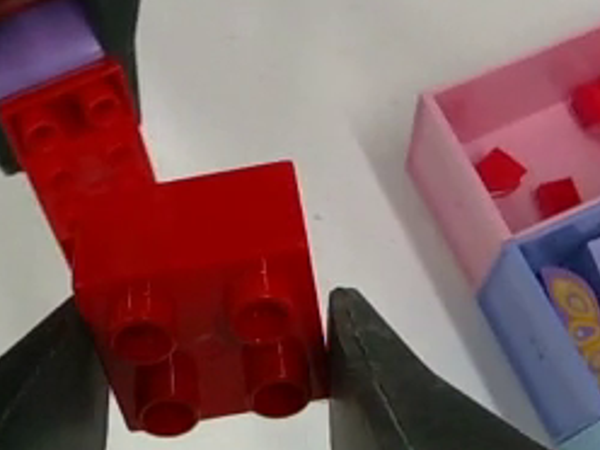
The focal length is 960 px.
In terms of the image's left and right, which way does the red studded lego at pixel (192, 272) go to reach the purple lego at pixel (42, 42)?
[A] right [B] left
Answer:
B
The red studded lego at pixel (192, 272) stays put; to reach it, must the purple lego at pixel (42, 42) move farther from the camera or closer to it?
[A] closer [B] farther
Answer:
A
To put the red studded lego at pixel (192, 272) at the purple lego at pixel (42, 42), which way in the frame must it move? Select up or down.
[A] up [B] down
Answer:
A
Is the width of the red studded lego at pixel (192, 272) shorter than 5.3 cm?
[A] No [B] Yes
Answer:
B
